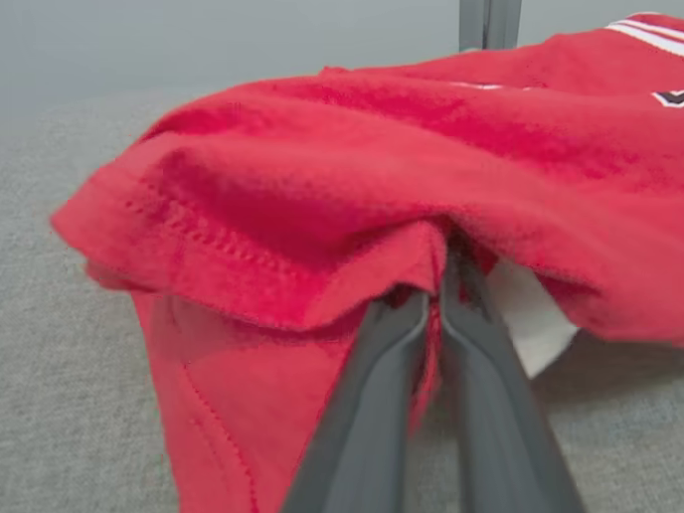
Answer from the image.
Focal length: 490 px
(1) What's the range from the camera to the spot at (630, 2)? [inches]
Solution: Roughly 21.0 in from the viewpoint.
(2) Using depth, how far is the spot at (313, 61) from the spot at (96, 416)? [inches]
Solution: About 19.7 in, straight-line.
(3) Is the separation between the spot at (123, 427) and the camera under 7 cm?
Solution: Nope.
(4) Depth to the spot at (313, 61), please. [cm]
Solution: I'd estimate 56.6 cm.
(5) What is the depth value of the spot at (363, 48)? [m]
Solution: 0.562 m.
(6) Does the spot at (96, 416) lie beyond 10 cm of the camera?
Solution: Yep.
